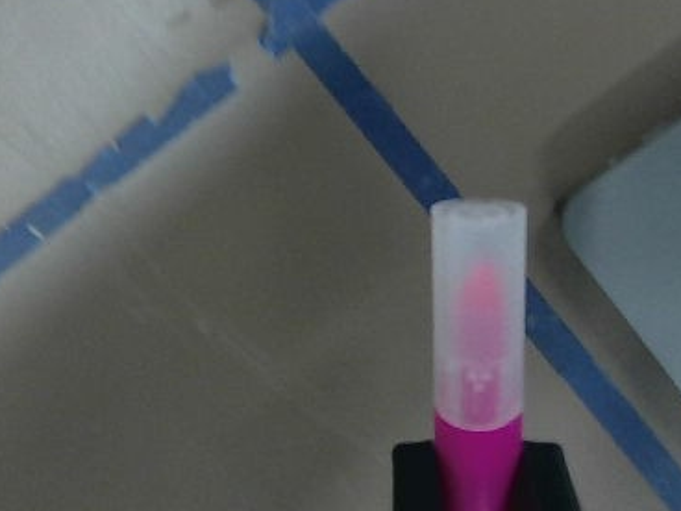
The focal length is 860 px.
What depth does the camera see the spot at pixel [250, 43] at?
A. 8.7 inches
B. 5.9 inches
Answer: A
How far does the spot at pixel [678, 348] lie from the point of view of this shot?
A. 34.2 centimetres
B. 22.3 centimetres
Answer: B
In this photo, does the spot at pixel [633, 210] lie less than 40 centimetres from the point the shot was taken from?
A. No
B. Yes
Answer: B
